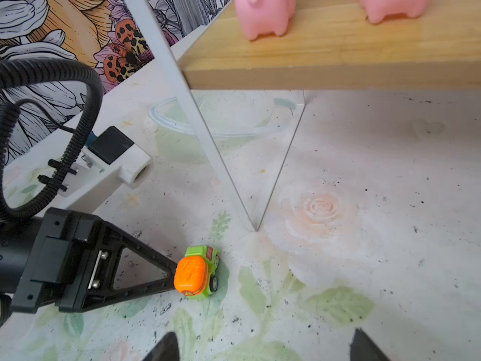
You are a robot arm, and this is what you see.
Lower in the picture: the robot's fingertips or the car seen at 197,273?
the robot's fingertips
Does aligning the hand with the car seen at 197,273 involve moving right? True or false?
false
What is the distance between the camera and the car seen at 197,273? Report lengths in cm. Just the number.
20.6
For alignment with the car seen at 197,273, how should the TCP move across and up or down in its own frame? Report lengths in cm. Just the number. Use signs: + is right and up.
(-5.3, -5.5)
